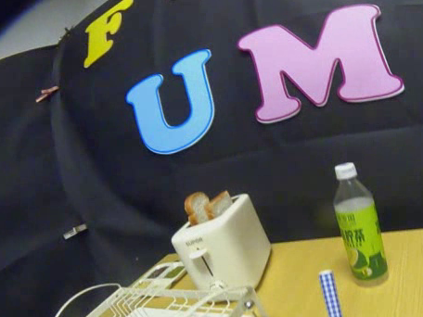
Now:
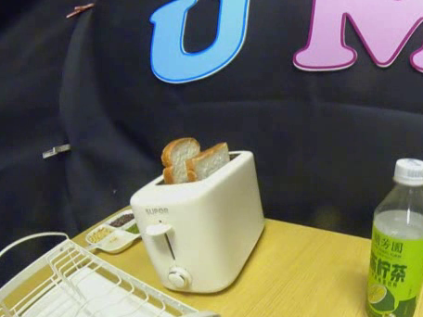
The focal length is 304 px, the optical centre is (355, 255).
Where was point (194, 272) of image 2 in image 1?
[228, 282]
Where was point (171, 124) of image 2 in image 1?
[174, 190]
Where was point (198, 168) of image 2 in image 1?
[214, 210]
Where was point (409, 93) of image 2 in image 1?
[346, 119]
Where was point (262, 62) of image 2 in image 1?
[232, 123]
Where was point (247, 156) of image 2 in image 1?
[244, 197]
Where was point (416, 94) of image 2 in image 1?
[350, 119]
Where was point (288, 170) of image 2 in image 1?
[276, 201]
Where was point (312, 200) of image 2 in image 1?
[300, 221]
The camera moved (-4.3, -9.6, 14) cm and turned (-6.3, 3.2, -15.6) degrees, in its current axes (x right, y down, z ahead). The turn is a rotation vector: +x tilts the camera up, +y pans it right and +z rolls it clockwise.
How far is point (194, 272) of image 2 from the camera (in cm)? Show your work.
Match in image 1: (228, 282)
Lens distortion: too large to triangulate
Depth by eye ≈ 34.4 cm
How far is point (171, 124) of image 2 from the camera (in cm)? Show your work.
Match in image 1: (174, 190)
Lens distortion: too large to triangulate
Depth by eye ≈ 54.6 cm
